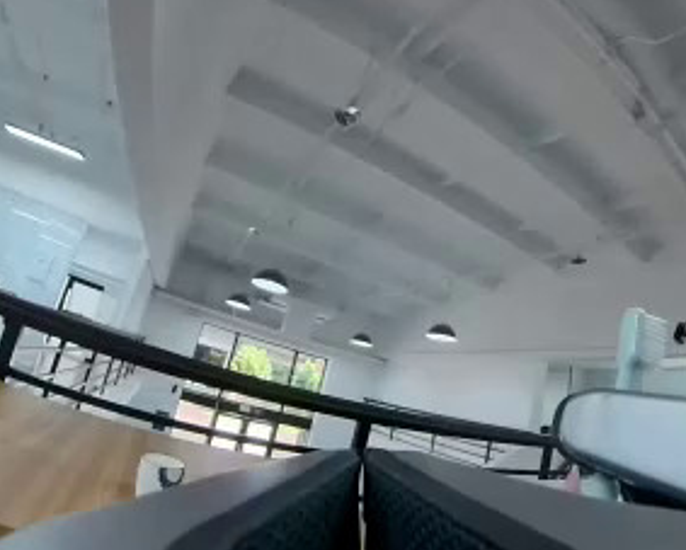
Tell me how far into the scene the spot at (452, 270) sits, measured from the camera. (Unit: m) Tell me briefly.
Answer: Seen from the camera, the spot at (452, 270) lies at a depth of 6.57 m.
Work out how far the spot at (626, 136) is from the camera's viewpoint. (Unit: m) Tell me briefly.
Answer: Along the camera's viewing axis, the spot at (626, 136) is 2.99 m out.
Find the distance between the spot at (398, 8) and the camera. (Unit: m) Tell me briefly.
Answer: Along the camera's viewing axis, the spot at (398, 8) is 2.55 m out.
